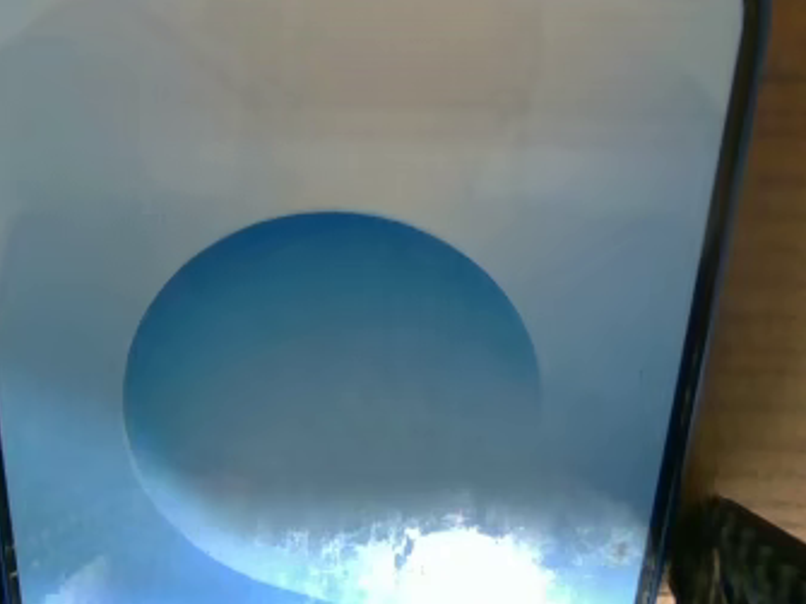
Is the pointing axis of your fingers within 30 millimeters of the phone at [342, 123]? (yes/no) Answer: No.
